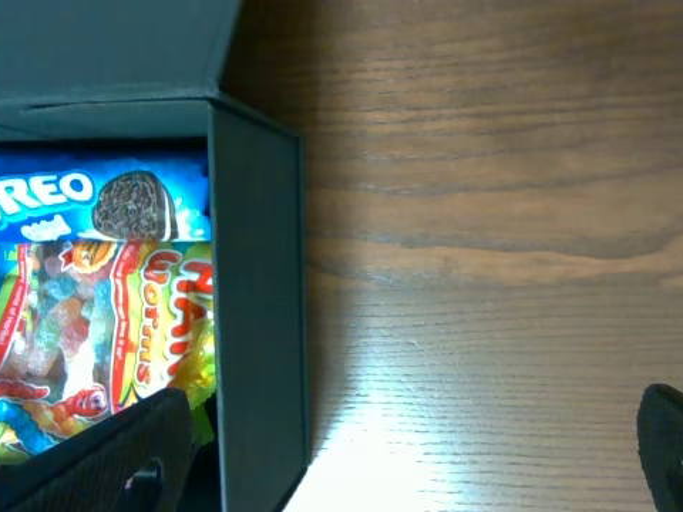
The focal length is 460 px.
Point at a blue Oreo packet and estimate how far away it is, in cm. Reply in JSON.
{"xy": [37, 194], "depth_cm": 21.1}
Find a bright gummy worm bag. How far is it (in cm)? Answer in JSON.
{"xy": [86, 313], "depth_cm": 23.1}
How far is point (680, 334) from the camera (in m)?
0.219
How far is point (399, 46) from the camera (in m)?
0.226
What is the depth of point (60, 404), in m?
0.234
